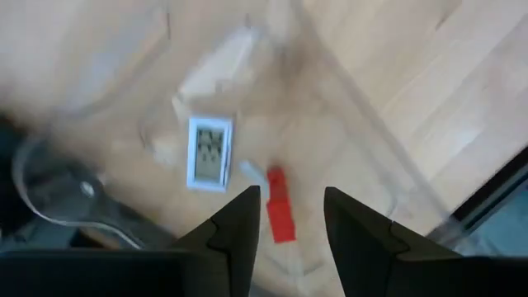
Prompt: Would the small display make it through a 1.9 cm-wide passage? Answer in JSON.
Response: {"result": false}

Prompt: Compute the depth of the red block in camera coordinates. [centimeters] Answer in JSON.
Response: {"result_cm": 19.0}

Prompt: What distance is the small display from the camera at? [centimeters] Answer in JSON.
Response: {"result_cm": 22.5}

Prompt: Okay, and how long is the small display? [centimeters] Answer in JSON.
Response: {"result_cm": 6.3}

